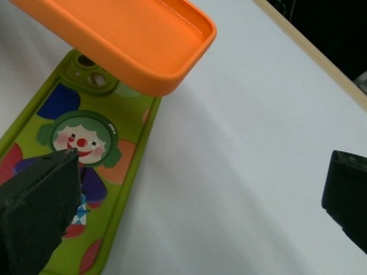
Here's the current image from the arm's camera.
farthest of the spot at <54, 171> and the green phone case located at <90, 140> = green phone case located at <90, 140>
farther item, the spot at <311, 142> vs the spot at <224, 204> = spot at <311, 142>
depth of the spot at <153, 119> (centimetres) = 17.5
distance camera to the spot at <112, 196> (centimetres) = 13.9
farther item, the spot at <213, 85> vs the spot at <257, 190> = spot at <213, 85>
